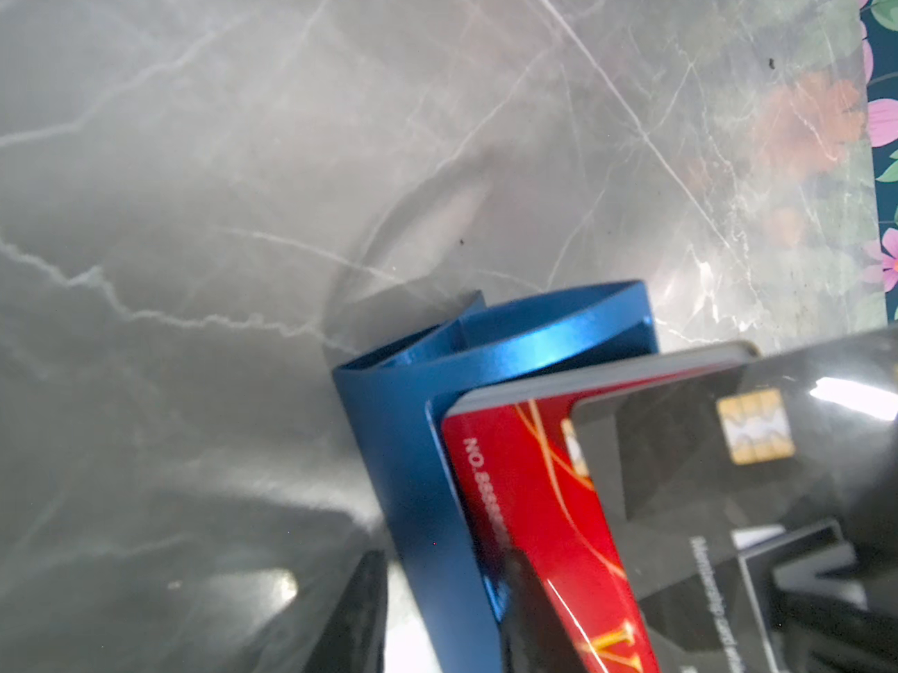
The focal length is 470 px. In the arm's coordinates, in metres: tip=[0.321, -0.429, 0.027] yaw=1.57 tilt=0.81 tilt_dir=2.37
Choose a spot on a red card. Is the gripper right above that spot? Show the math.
Red card: at (533, 504)
Spot straight below the gripper: (443, 578)
Offset right in the image ≈ 0.004 m
Offset up in the image ≈ 0.018 m
Image right, in the arm's axes = (cos(yaw), sin(yaw)) = (cos(1.57), sin(1.57)) = (0.001, 1.000)
Image up, in the arm's axes = (-sin(yaw), cos(yaw)) = (-1.000, 0.001)
Move = offset right * image right + offset up * image up = 0.004 * (0.001, 1.000) + 0.018 * (-1.000, 0.001) = (-0.018, 0.004) m
New position = tip + move = (0.321, -0.429) + (-0.018, 0.004) = (0.303, -0.425) m
Distance to move = sqrt((-0.018)^2 + 0.004^2) = 0.018 m
Lined up (within 0.02 m)? 0.018 < 0.02, so yes
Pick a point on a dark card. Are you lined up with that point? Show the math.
Dark card: at (816, 467)
Spot straight below the gripper: (443, 578)
Offset right in the image ≈ 0.027 m
Offset up in the image ≈ 0.027 m
Image right, in the arm's axes = (cos(yaw), sin(yaw)) = (cos(1.57), sin(1.57)) = (0.001, 1.000)
Image up, in the arm's axes = (-sin(yaw), cos(yaw)) = (-1.000, 0.001)
Move = offset right * image right + offset up * image up = 0.027 * (0.001, 1.000) + 0.027 * (-1.000, 0.001) = (-0.027, 0.027) m
New position = tip + move = (0.321, -0.429) + (-0.027, 0.027) = (0.294, -0.402) m
Distance to move = sqrt((-0.027)^2 + 0.027^2) = 0.038 m
Lined up (within 0.02 m)? 0.038 >= 0.02, so no
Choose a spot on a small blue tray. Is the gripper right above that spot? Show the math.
Small blue tray: at (418, 410)
Spot straight below the gripper: (443, 578)
Offset right in the image ≈ -0.012 m
Offset up in the image ≈ 0.033 m
Image right, in the arm's axes = (cos(yaw), sin(yaw)) = (cos(1.57), sin(1.57)) = (0.001, 1.000)
Image up, in the arm's axes = (-sin(yaw), cos(yaw)) = (-1.000, 0.001)
Move = offset right * image right + offset up * image up = -0.012 * (0.001, 1.000) + 0.033 * (-1.000, 0.001) = (-0.033, -0.012) m
New position = tip + move = (0.321, -0.429) + (-0.033, -0.012) = (0.288, -0.441) m
Distance to move = sqrt((-0.033)^2 + (-0.012)^2) = 0.035 m
Lined up (within 0.02 m)? 0.035 >= 0.02, so no
